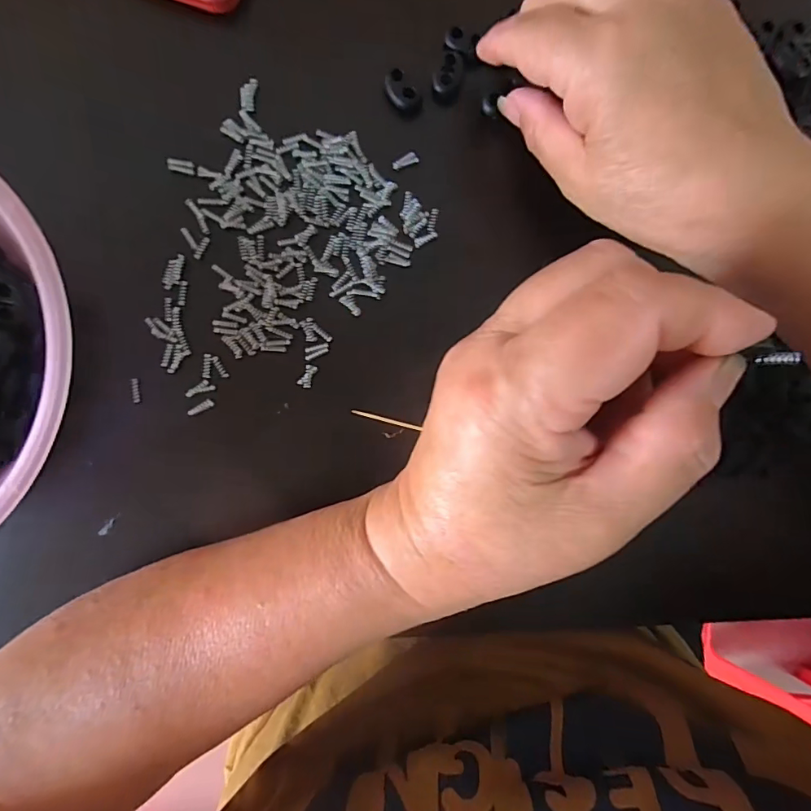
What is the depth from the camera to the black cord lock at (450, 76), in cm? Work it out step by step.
Edge pixels: (452, 51), (442, 103)
Real span across the line of sight ≈ 2.6 cm
Apparent span = √((452 − 442)² + (103 − 51)²) = 53 px
Focal length ≈ 480 px
Distance from the camera = focal length × real span / apparent span = 480 × 2.6 / 53 = 23.5 cm
